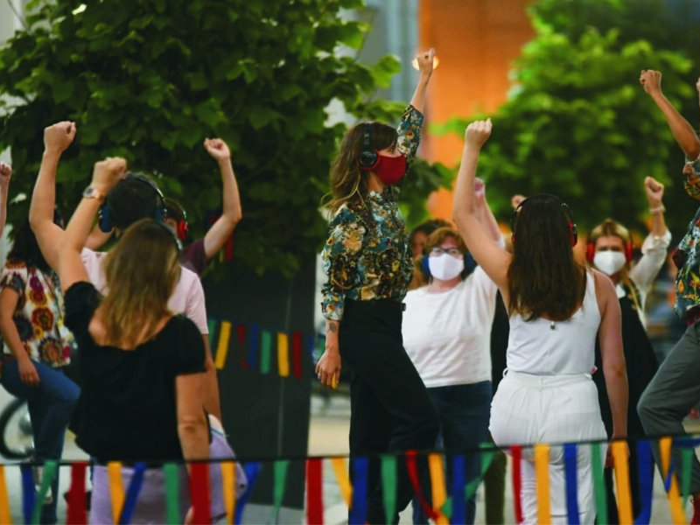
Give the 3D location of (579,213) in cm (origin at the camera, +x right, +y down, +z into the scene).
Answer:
(551, -119, 6910)

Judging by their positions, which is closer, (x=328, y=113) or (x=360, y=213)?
(x=360, y=213)

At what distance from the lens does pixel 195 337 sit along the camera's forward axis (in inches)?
409

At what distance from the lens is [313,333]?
68.1ft

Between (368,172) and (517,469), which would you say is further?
(368,172)

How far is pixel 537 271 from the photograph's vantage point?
484 inches

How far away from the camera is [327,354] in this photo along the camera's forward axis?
1341cm

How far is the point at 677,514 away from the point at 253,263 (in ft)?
24.7

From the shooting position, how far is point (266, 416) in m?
20.4

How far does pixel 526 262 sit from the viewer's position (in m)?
12.3

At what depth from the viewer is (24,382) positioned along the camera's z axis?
17.5 metres

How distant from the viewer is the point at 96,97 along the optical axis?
16.9 metres

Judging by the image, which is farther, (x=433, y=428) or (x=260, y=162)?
(x=260, y=162)

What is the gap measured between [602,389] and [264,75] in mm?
3366

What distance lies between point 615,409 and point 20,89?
217 inches

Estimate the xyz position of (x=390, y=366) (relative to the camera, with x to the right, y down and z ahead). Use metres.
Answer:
(0.19, 0.48, 13.29)

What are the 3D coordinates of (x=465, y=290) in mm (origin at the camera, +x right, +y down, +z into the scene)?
(666, 165, 16669)

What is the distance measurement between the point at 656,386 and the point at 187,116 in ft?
13.9

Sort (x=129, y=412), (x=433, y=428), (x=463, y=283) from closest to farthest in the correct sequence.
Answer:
(x=129, y=412) → (x=433, y=428) → (x=463, y=283)

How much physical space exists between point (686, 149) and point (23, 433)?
12.3 metres

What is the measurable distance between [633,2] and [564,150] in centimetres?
1226

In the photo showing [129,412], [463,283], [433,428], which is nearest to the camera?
[129,412]

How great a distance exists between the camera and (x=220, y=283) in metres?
19.9
